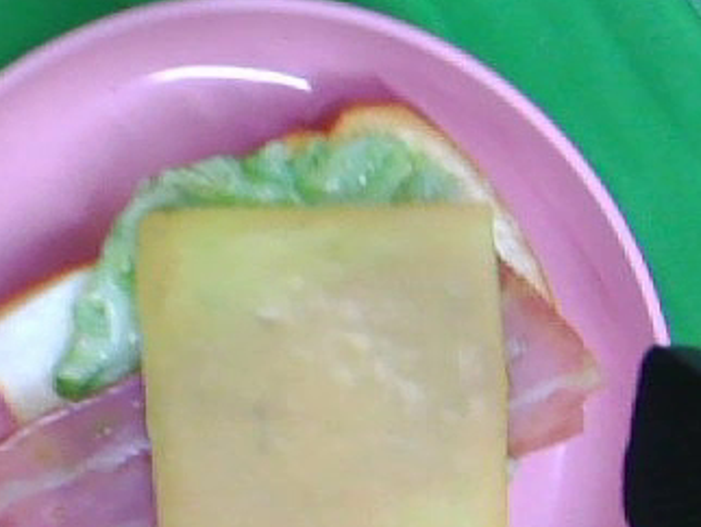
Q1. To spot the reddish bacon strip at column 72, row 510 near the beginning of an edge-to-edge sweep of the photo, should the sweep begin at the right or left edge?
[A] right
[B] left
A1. B

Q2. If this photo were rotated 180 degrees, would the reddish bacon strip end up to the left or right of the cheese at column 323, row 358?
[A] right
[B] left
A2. A

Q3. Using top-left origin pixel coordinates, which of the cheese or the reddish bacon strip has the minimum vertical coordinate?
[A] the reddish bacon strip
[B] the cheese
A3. B

